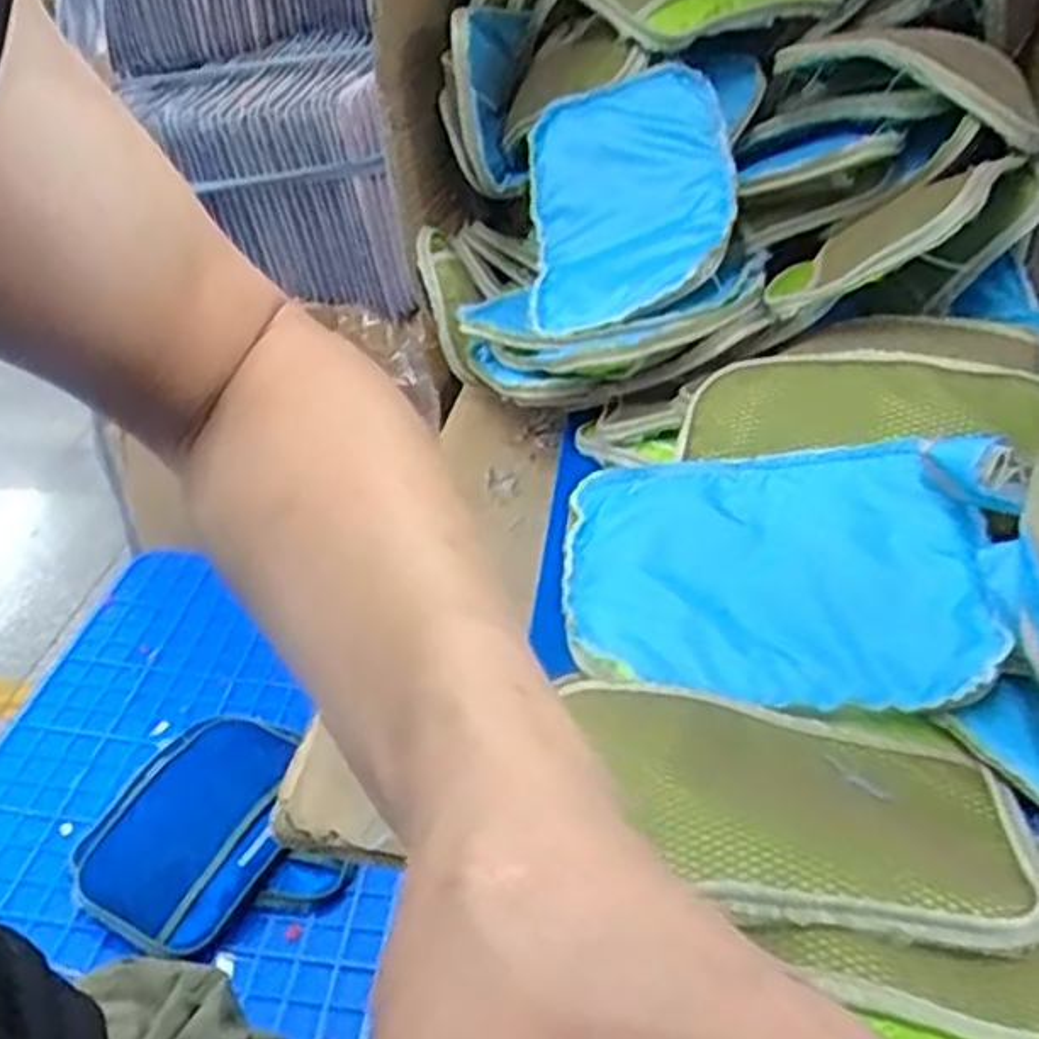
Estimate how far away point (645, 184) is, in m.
0.660
